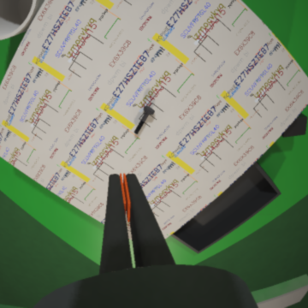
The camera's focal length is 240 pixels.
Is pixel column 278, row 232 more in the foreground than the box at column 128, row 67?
Nope
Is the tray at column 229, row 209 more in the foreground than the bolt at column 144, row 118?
Nope
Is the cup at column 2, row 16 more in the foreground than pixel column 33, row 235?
Yep
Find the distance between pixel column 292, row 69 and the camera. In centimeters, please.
Close to 18.5 cm.
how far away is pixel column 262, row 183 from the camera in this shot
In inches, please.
Its depth is about 13.1 in.
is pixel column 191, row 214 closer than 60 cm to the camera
Yep
